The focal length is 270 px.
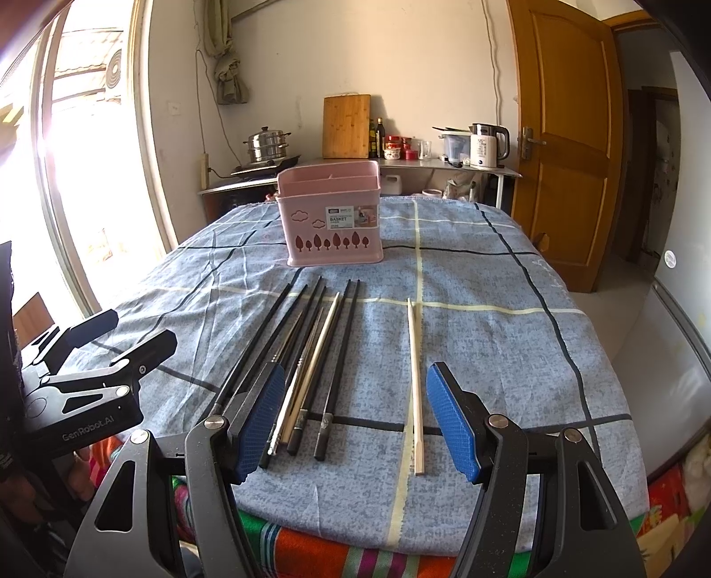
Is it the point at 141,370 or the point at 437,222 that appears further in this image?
the point at 437,222

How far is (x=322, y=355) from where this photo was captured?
0.253 meters

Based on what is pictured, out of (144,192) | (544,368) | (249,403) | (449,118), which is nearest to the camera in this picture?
(249,403)

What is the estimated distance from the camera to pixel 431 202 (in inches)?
25.23

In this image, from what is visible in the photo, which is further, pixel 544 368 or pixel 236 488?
pixel 544 368

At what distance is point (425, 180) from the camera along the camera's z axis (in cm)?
161.6

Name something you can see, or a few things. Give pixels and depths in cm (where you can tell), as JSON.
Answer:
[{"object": "counter", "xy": [400, 162]}, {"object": "pink basket", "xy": [331, 222], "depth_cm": 37.5}, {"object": "loose pale chopstick", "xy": [414, 378], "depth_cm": 21.9}]

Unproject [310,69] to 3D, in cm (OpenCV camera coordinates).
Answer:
(-28.7, -152.1, 132.3)

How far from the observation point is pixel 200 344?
0.274m

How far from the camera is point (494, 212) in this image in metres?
0.585

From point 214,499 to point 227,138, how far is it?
6.889 ft

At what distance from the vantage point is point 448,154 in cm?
135.3

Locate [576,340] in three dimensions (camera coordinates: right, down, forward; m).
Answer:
(0.244, 0.046, 0.223)

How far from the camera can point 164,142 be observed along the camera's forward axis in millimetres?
1073

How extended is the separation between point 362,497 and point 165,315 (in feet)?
1.109

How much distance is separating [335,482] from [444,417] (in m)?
0.109

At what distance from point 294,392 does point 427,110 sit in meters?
1.772

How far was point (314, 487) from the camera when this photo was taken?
0.149m
